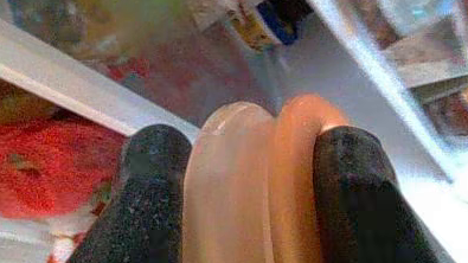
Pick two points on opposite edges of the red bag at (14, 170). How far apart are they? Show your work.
Actual size ≈ 8.5 cm
Edge pixels: (9, 217), (19, 125)
Size in pixels = sqrt((19 - 9)^2 + (217 - 125)^2) = 93 px
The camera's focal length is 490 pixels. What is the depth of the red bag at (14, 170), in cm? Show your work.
Depth = focal length * actual size / size in pixels = 490 * 8.5 / 93 = 44.8 cm
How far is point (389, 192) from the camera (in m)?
0.073
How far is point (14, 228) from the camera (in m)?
0.463
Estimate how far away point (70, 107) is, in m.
0.322
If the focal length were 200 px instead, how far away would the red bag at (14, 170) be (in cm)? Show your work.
Depth = focal length * actual size / size in pixels = 200 * 8.5 / 93 = 18.3 cm
